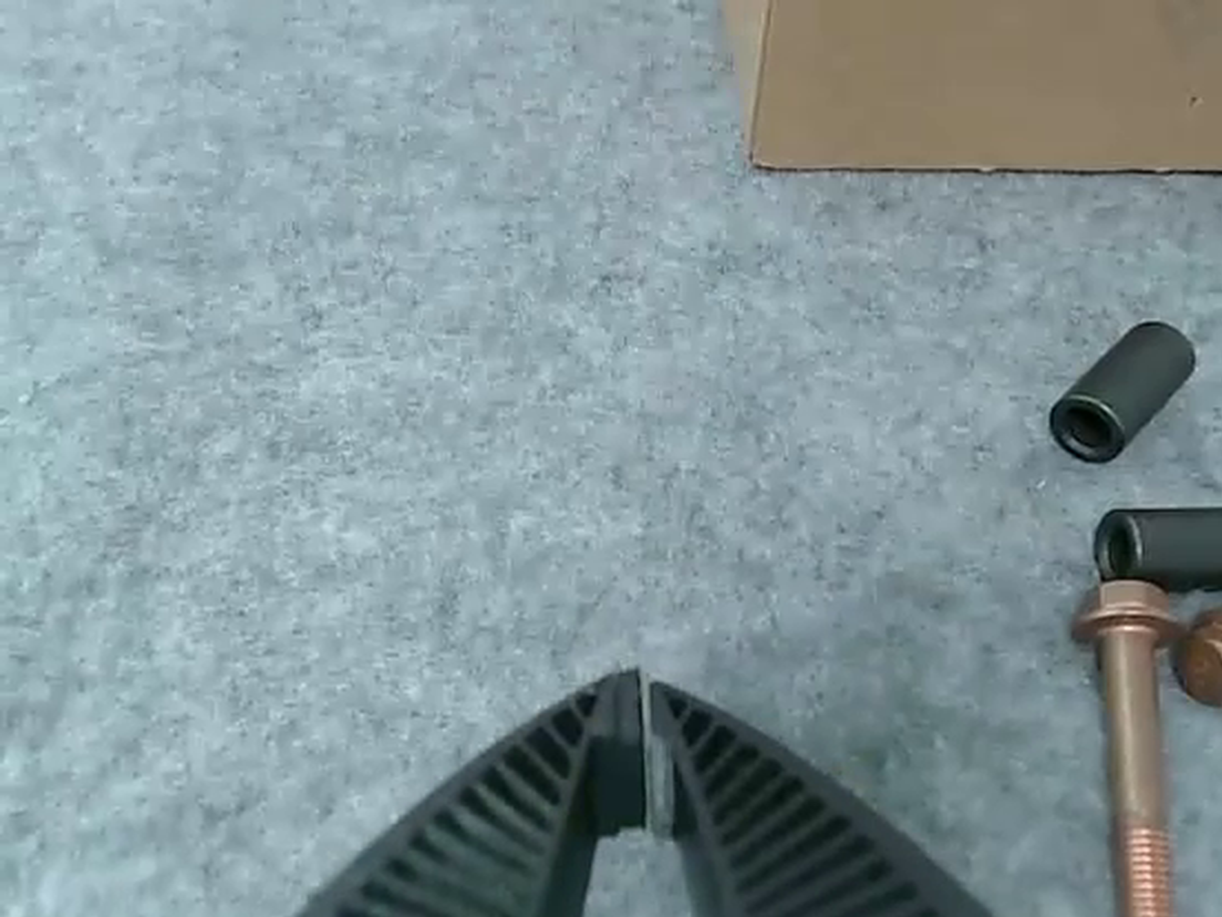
**7mm wide hole, the sleeves pass or not
Return a boolean.**
False

**What's the real length of the sleeves, longest dimension? [mm]**
The actual length of the sleeves is close to 38mm.

